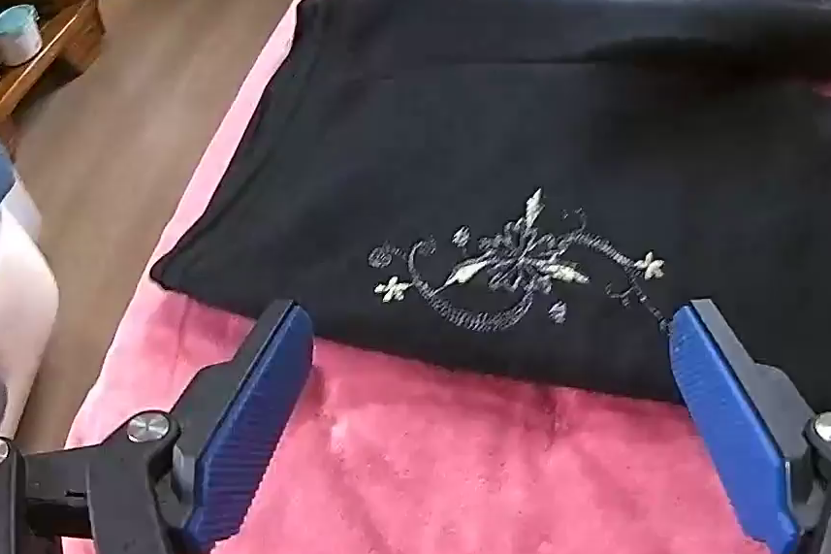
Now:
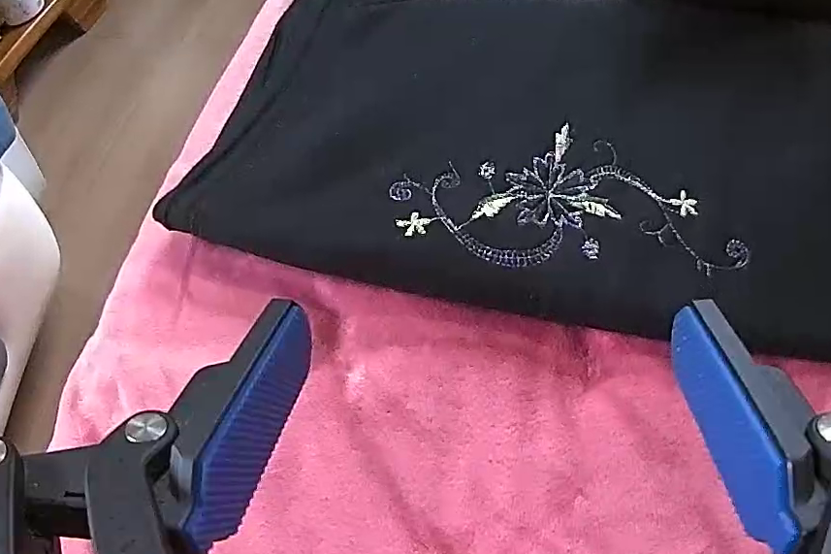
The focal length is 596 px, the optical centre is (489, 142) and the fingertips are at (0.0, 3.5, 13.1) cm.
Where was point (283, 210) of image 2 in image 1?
[271, 274]
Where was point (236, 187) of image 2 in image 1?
[228, 250]
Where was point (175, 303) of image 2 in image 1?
[171, 359]
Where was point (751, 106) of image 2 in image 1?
[721, 167]
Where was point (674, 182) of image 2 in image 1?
[641, 245]
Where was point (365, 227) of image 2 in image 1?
[347, 293]
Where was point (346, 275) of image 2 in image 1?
[331, 337]
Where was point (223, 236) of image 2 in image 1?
[216, 297]
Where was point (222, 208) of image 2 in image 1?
[215, 270]
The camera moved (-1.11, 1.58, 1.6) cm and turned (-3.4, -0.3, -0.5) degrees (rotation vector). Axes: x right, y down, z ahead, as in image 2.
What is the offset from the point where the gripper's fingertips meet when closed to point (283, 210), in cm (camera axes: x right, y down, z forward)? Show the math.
Same point in image 1: (271, 274)
Lens distortion: too large to triangulate
Depth by eye ~ 24.6 cm
Right of the camera ~ -8.9 cm
Down from the camera ~ 3.0 cm
Offset = (right, down, depth) - fingertips = (-8.9, 3.0, 24.6) - (0.0, 3.5, 13.1) = (-8.9, -0.5, 11.5) cm
Between the fingers? no
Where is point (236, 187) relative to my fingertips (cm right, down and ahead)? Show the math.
Same point in image 1: (228, 250)
Lens distortion: too large to triangulate
Depth by eye ~ 25.4 cm
Right of the camera ~ -11.5 cm
Down from the camera ~ 2.1 cm
Offset = (right, down, depth) - fingertips = (-11.5, 2.1, 25.4) - (0.0, 3.5, 13.1) = (-11.5, -1.4, 12.3) cm
Between the fingers? no
